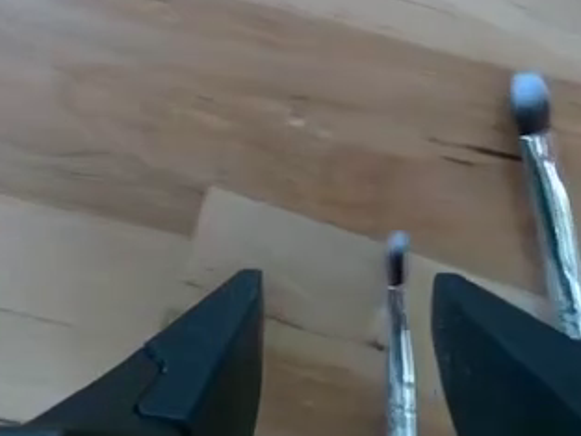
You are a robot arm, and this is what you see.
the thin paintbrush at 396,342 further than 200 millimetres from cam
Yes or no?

No

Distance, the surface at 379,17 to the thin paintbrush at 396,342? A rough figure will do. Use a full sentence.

As the crow flies, the surface at 379,17 to the thin paintbrush at 396,342 is 60 millimetres.

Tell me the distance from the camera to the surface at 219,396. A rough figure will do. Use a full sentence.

Along the camera's viewing axis, the surface at 219,396 is 68 millimetres out.

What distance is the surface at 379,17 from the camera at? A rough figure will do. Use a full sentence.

Measured from the camera, the surface at 379,17 is 102 millimetres away.

